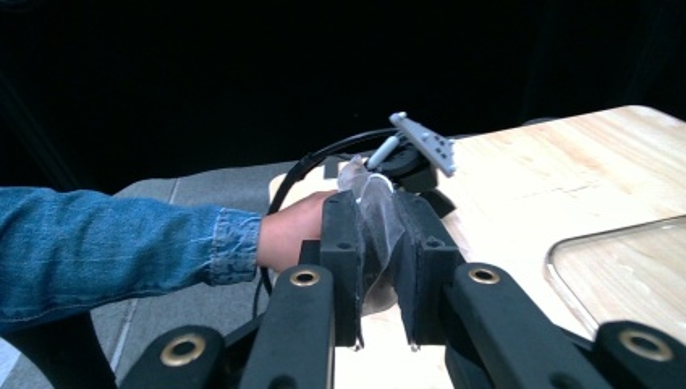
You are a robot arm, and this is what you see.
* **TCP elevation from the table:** 8.0 inches.
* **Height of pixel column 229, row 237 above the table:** 2.4 inches.
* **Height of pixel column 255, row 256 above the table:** 1.6 inches.
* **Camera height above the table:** 10.8 inches.
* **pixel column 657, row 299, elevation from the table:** 0.0 inches.
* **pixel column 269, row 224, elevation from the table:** 2.2 inches.
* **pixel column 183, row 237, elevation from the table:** 2.8 inches.
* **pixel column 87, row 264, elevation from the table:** 3.1 inches.
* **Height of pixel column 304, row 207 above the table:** 2.4 inches.
